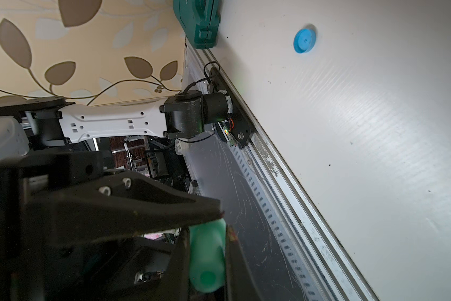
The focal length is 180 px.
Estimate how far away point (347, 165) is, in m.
0.20
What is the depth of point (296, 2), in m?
0.21
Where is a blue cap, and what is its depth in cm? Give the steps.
Location: (304, 40)
Edge pixels: (293, 40), (315, 40)
Span in pixels = 315 − 293 = 22 px
True span ≈ 2.5 cm
Distance = focal length × true span / span in pixels = 180 × 2.5 / 22 = 20.5 cm
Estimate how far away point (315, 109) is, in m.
0.22
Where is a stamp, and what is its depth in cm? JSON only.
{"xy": [207, 254], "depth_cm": 8.2}
